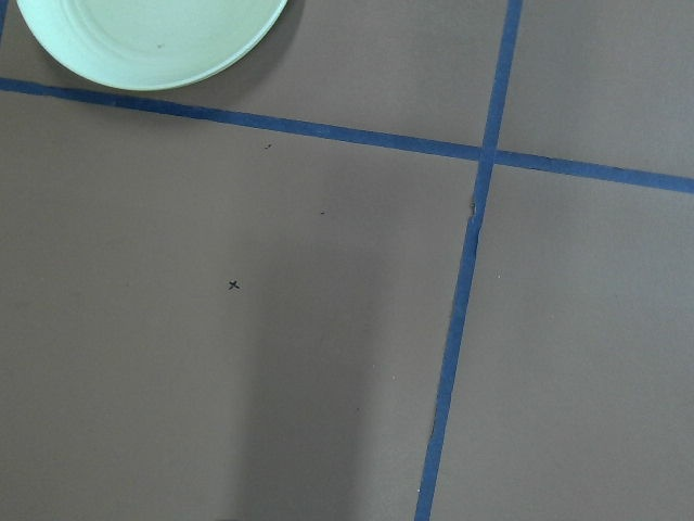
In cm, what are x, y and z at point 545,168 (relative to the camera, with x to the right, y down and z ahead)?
(13.9, -6.3, 35.2)

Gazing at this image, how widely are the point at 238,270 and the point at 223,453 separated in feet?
0.45

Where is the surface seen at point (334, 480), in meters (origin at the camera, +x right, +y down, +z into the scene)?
(-0.010, 0.160, 0.362)

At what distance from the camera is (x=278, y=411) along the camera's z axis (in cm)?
36.9

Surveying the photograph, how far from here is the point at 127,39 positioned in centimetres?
38.6

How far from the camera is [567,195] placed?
35.0 cm

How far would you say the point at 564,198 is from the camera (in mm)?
350

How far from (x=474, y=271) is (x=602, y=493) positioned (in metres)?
0.17

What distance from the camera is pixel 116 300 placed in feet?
1.27

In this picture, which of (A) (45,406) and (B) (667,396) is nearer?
(B) (667,396)

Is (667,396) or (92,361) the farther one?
(92,361)

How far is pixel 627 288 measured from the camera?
1.127 ft

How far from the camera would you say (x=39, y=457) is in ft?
1.28

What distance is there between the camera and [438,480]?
0.35m

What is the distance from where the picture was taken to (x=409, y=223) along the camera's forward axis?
0.36 m

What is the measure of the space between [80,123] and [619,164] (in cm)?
40.4

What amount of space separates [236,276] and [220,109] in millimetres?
128

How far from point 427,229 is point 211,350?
0.18 m

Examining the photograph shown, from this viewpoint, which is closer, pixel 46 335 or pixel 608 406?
pixel 608 406

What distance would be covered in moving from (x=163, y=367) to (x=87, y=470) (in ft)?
0.33

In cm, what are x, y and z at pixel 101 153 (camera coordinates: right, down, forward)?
(-19.3, -8.2, 39.2)
